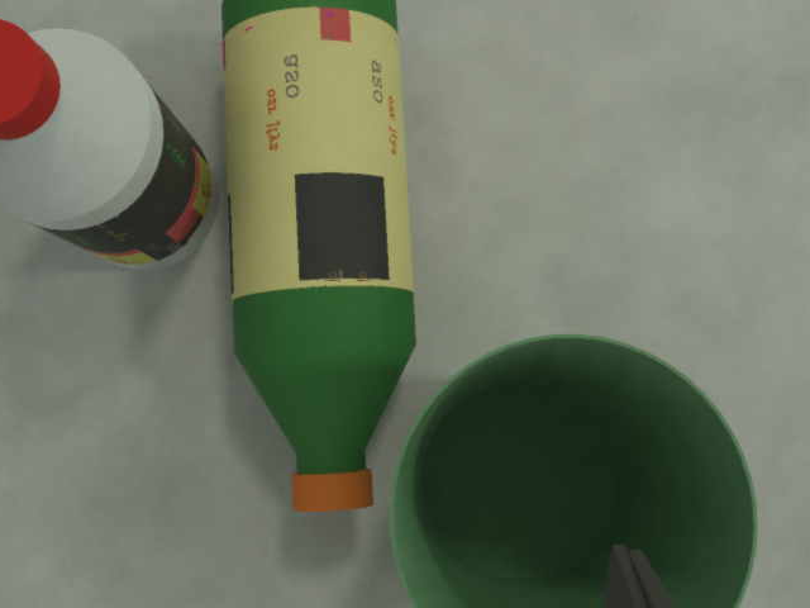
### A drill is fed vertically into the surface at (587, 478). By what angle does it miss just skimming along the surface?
90°.

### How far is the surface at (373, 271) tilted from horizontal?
38°.

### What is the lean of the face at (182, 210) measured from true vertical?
0°.

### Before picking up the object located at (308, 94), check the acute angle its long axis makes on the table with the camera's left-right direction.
87°.

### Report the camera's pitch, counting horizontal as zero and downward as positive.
83°.

